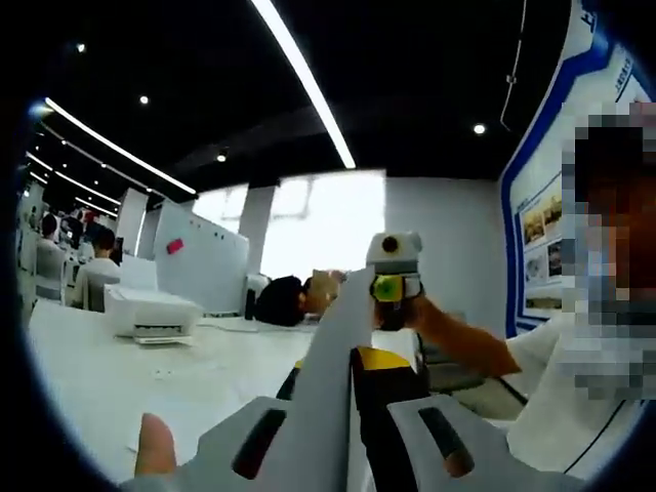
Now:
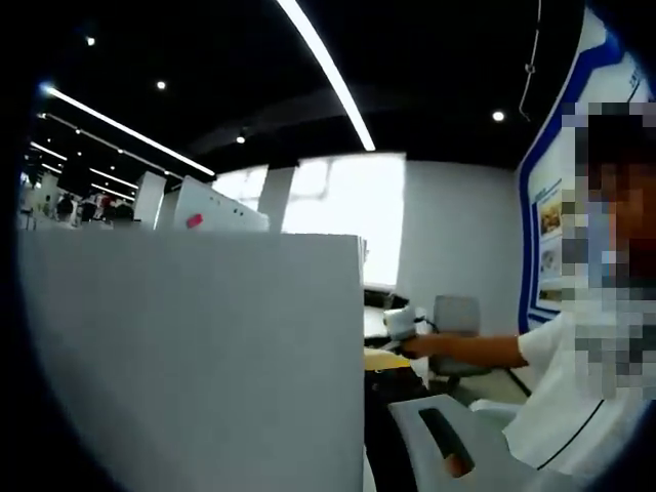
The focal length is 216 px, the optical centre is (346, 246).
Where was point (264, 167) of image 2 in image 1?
[245, 186]
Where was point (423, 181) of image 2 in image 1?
[405, 197]
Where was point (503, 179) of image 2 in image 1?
[485, 191]
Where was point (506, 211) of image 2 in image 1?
[489, 223]
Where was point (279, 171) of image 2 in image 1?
[259, 190]
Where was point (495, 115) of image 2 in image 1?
[476, 128]
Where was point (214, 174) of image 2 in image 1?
[195, 193]
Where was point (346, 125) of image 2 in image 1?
[327, 143]
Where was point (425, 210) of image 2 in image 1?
[407, 226]
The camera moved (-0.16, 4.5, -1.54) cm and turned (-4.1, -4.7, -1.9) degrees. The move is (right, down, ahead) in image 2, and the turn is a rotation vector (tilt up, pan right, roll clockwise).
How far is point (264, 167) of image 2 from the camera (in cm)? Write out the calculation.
Same point in image 1: (245, 186)
Lens distortion: too large to triangulate
Depth ≈ 359.9 cm
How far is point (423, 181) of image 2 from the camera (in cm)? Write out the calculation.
Same point in image 1: (405, 197)
Lens distortion: too large to triangulate
Depth ≈ 261.8 cm
